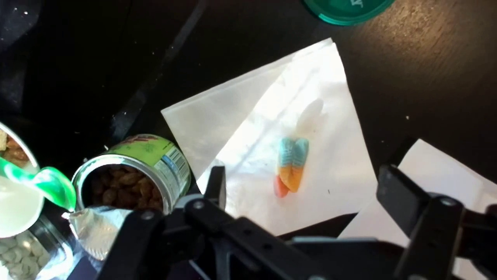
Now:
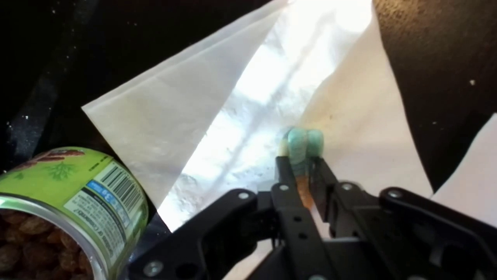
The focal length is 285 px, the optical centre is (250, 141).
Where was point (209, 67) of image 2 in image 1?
[240, 93]
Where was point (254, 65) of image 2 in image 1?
[268, 94]
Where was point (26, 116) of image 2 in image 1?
[125, 112]
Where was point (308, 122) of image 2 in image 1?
[299, 132]
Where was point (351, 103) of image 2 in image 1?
[328, 123]
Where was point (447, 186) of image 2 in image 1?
hidden
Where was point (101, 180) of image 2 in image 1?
[169, 156]
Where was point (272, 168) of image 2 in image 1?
[274, 161]
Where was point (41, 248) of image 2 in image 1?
[128, 193]
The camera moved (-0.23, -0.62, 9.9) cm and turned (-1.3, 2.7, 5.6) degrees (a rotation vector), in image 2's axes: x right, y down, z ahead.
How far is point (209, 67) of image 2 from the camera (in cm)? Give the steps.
Same point in image 1: (240, 93)
Lens distortion: small
Corrected for the turn = (240, 93) rotated by (1.3, -2.7, -5.6) degrees = (221, 88)
Disparity in y = 88 - 67 = 21 px
Pixels from centre = 88 - 141 = -53 px
Depth = (focal length * move down - pixels from centre * move ahead) / disparity = (285 * (-0.62) - (-53) * 9.9) / 21 = (-176.7 - (-524.7)) / 21 = 348 / 21 = 16.6 cm
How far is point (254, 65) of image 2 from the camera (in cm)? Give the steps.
Same point in image 1: (268, 94)
Lens distortion: small
Corrected for the turn = (268, 94) rotated by (1.3, -2.7, -5.6) degrees = (250, 87)
Disparity in y = 87 - 65 = 22 px
Pixels from centre = 87 - 141 = -54 px
Depth = (focal length * move down - pixels from centre * move ahead) / disparity = (285 * (-0.62) - (-54) * 9.9) / 22 = (-176.7 - (-534.6)) / 22 = 357.9 / 22 = 16.3 cm
